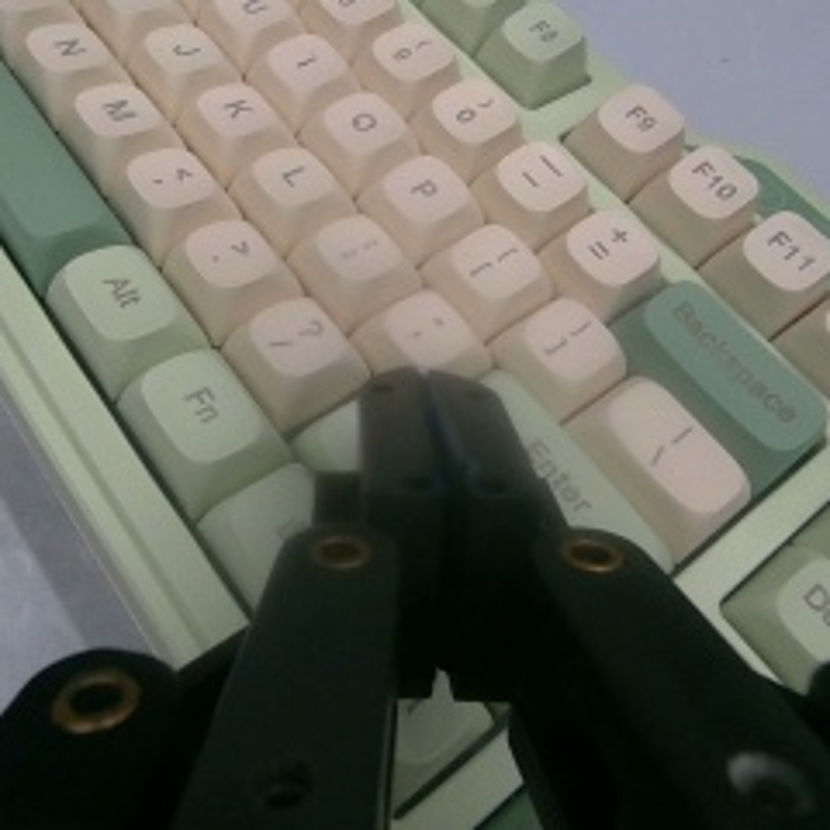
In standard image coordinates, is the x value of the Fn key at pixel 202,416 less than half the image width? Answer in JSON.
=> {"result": "yes"}
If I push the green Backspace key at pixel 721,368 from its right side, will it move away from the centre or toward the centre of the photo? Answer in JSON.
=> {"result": "toward the centre"}
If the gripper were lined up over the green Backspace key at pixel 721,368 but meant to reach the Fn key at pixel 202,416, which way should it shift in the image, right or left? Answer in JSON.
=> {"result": "left"}
